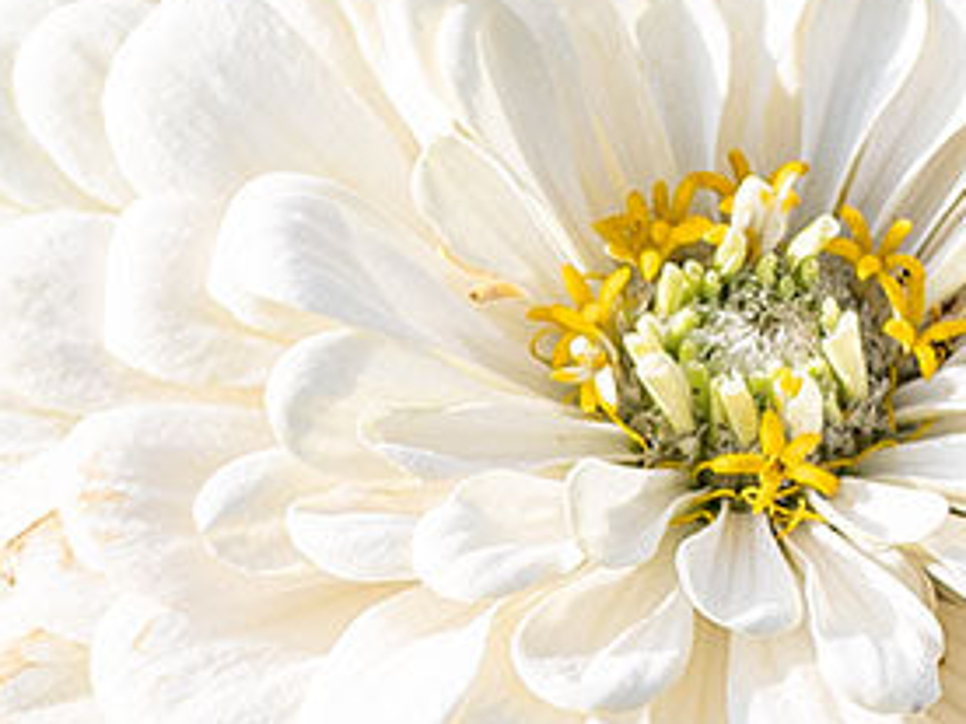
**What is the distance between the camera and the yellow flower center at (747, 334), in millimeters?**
Roughly 305 mm.

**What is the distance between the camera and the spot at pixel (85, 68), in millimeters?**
Roughly 298 mm.

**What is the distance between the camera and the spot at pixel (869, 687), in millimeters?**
Roughly 281 mm.

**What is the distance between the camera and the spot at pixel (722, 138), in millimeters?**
Roughly 311 mm.

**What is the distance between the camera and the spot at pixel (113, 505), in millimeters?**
Roughly 287 mm.

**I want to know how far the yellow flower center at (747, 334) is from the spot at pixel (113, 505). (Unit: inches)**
Roughly 1.6 in.

